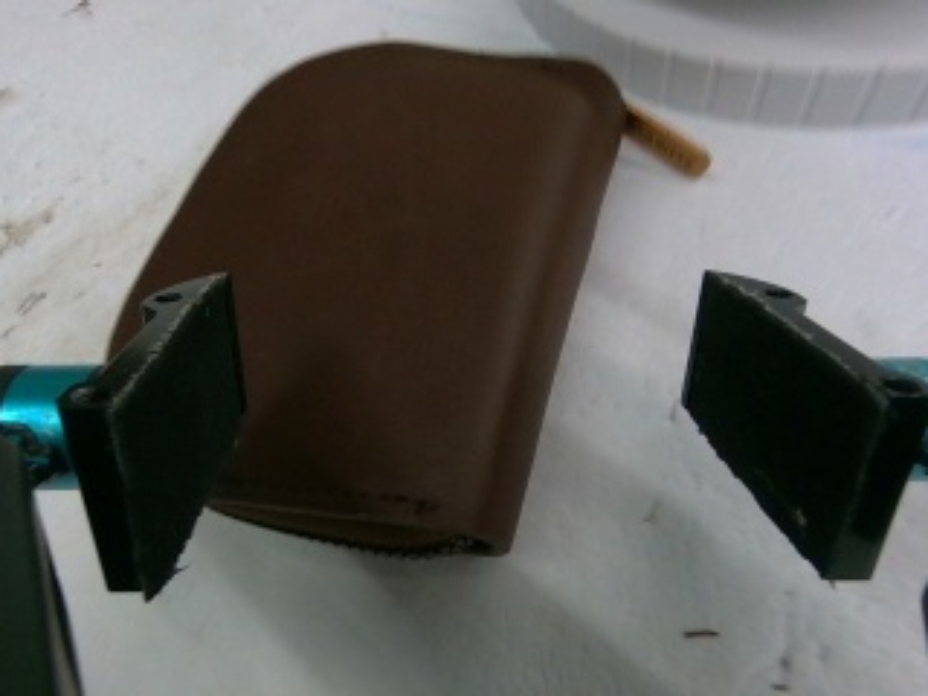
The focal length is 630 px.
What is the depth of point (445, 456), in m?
0.094
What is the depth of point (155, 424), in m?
0.074
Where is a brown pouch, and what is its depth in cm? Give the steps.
Location: (410, 274)
Edges: (169, 225), (563, 332)
Span in pixels = √((563 - 169)² + (332 - 225)²) = 408 px
Actual span ≈ 7.8 cm
Distance from the camera = focal length · actual span / span in pixels = 630 · 7.8 / 408 = 12.0 cm
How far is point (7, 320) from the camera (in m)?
0.171
